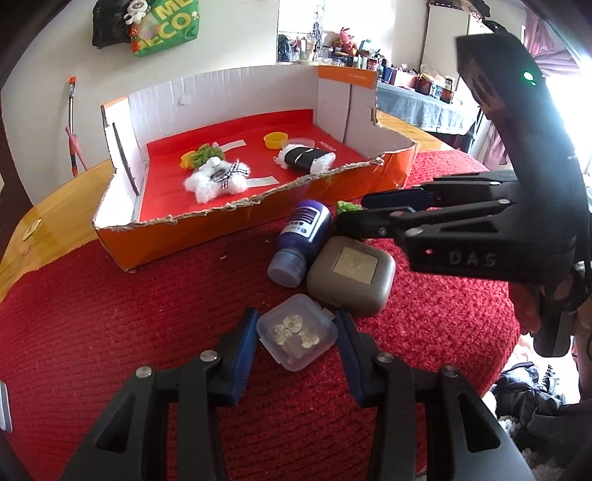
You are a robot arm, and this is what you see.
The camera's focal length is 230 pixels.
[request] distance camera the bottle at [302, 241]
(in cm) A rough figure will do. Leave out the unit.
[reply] 13
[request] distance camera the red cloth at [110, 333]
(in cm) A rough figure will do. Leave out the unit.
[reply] 11
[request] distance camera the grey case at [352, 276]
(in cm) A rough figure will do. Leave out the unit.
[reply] 12
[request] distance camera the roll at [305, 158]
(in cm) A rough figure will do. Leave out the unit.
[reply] 20
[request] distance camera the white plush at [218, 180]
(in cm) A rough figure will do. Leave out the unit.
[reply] 18
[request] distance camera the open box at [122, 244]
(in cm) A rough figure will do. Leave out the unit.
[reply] 12
